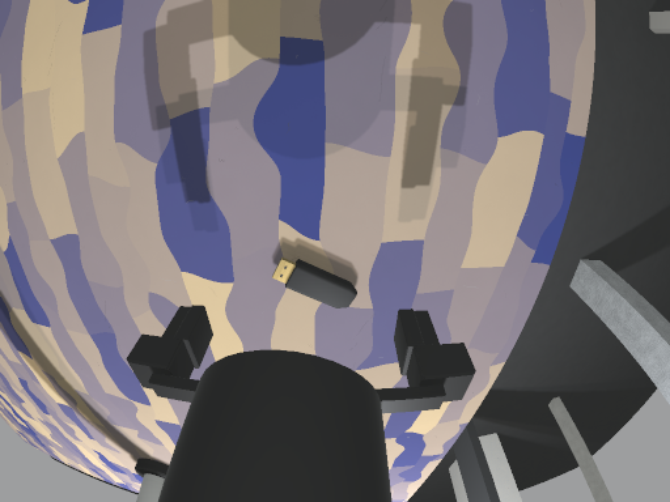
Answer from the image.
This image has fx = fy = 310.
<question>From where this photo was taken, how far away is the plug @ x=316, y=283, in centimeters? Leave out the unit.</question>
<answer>17.5</answer>
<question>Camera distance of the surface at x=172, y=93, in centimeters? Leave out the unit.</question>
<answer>13.0</answer>
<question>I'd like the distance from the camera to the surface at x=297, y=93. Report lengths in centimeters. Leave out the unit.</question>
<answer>13.5</answer>
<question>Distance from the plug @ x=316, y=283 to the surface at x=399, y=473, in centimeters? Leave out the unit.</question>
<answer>35.3</answer>
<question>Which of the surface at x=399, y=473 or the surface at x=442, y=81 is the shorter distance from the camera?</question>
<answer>surface at x=442, y=81</answer>
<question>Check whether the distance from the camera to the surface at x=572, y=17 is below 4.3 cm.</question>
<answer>nope</answer>
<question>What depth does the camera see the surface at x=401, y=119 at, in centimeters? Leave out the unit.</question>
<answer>14.3</answer>
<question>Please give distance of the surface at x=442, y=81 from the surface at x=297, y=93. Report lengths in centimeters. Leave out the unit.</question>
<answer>7.3</answer>
